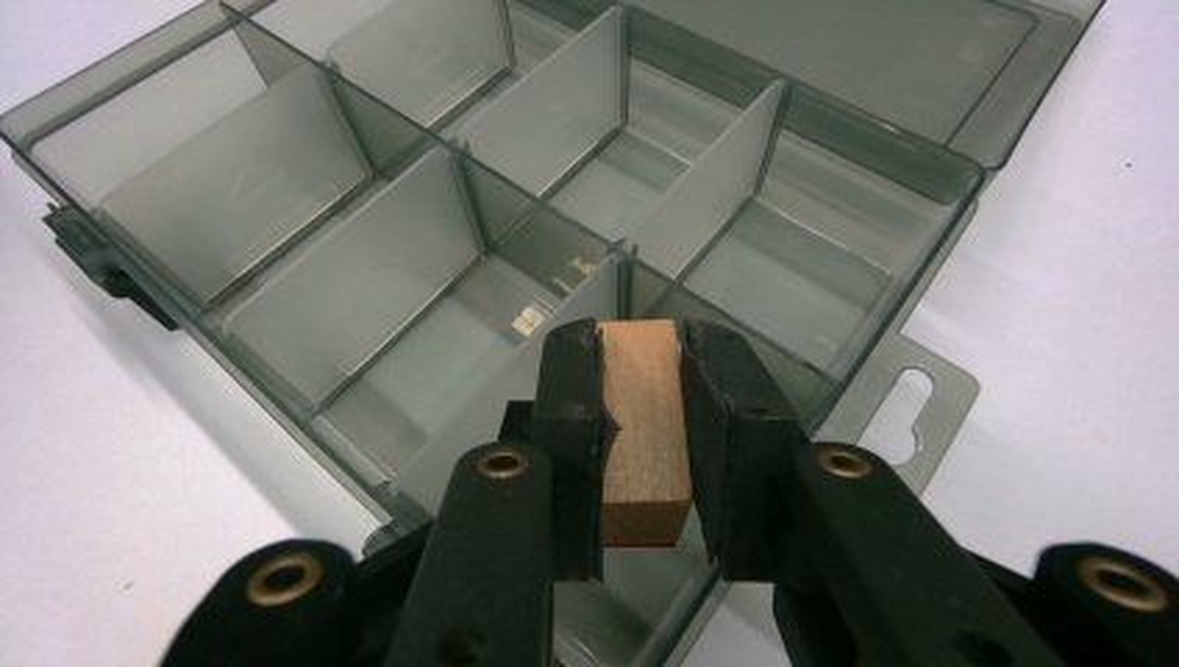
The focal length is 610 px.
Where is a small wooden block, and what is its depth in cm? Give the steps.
Pixel: (646, 429)
Endpoints: (642, 319), (648, 545)
Apparent size = √((648 - 642)² + (545 - 319)²) = 226 px
Actual size ≈ 3.4 cm
Depth = focal length · actual size / apparent size = 610 · 3.4 / 226 = 9.2 cm
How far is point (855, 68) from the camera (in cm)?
20.1
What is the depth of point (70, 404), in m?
0.155
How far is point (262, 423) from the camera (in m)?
0.150
